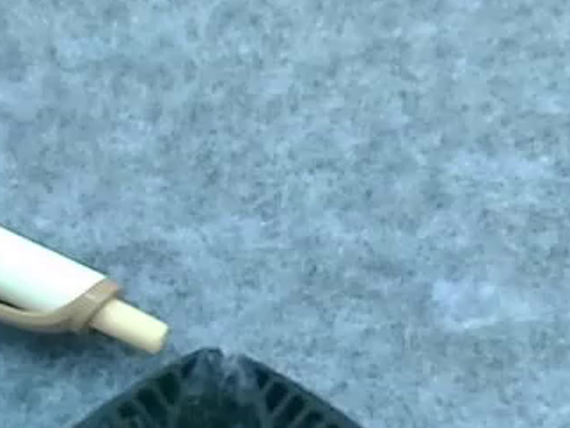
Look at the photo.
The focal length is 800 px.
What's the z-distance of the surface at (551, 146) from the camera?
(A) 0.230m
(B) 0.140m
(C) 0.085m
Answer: (B) 0.140m
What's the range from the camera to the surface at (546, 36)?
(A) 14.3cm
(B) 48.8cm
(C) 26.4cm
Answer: (A) 14.3cm
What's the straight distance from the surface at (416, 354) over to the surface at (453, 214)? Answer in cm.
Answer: 2.5cm
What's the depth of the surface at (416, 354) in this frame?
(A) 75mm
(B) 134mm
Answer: (B) 134mm
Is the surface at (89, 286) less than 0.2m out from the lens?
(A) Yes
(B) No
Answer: (A) Yes
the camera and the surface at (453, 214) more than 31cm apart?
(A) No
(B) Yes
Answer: (A) No
